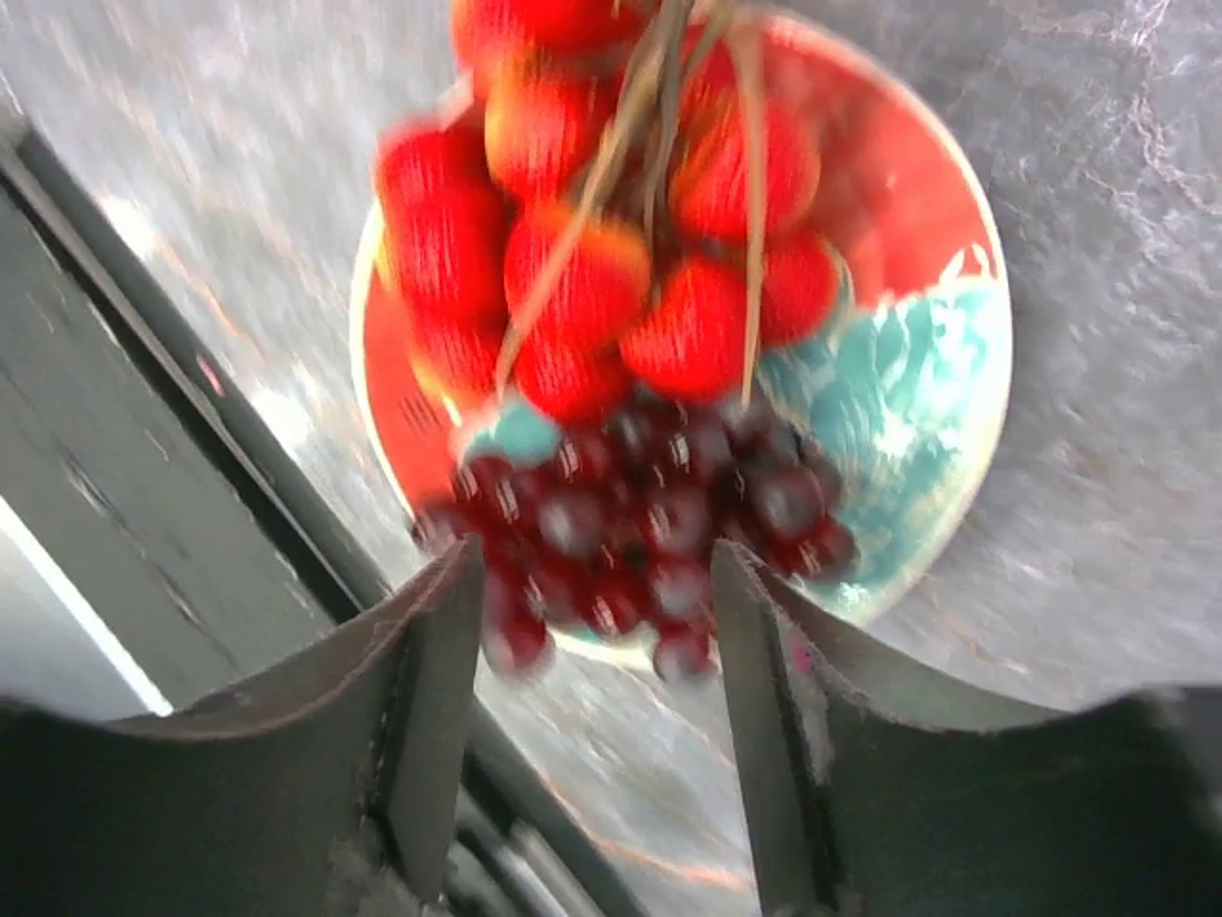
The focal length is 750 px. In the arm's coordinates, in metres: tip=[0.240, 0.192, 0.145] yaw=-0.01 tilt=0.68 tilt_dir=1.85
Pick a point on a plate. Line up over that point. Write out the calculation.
Plate: pixel (902, 386)
Going straight down, the gripper lands at: (647, 491)
Error right in the picture ≈ 0.073 m
Error up in the picture ≈ 0.023 m
Picture right, in the arm's axes = (cos(yaw), sin(yaw)) = (cos(-0.01), sin(-0.01)) = (1.000, -0.010)
Picture up, in the arm's axes = (-sin(yaw), cos(yaw)) = (0.010, 1.000)
Move = error right × picture right + error up × picture up = 0.073 × (1.000, -0.010) + 0.023 × (0.010, 1.000) = (0.073, 0.022) m
New position = tip + move = (0.240, 0.192) + (0.073, 0.022) = (0.313, 0.214) m
Length of the move = √(0.073² + 0.022²) = 0.076 m
Lined up already (within 0.02 m)? 0.076 ≥ 0.02, so no
